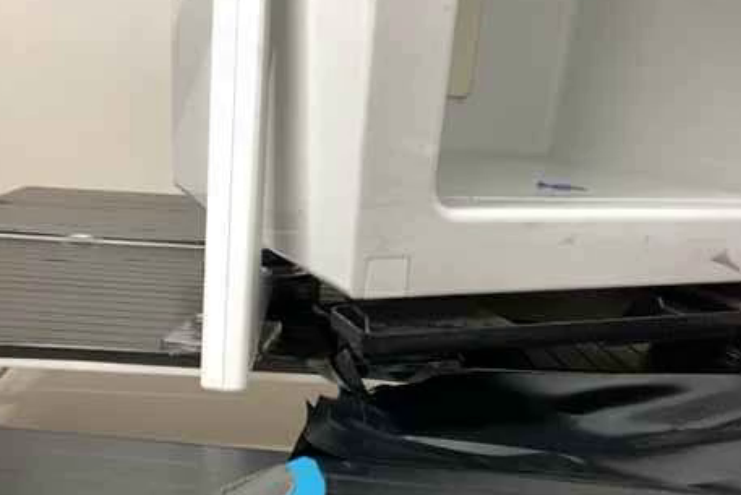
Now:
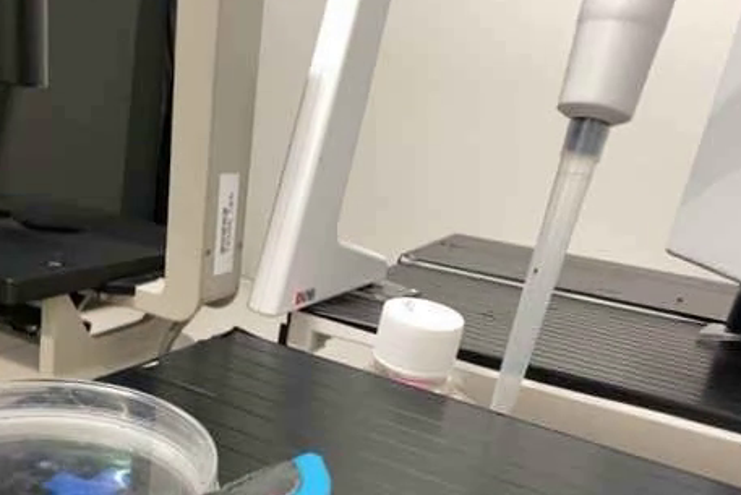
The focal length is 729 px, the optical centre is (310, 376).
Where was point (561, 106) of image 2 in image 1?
out of view
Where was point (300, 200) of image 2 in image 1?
out of view
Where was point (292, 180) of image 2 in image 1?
out of view
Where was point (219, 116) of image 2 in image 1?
out of view
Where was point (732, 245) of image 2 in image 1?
[197, 174]
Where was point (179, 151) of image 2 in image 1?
out of view
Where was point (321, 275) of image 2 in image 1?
out of view
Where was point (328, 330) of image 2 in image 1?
out of view
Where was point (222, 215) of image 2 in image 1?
out of view
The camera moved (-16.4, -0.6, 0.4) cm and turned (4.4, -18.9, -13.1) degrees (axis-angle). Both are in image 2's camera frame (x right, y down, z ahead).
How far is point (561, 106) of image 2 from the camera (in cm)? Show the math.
In image 1: out of view, so can't triangulate
Estimated depth ≈ 33.3 cm
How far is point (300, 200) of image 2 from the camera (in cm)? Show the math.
In image 1: out of view, so can't triangulate
Estimated depth ≈ 41.3 cm
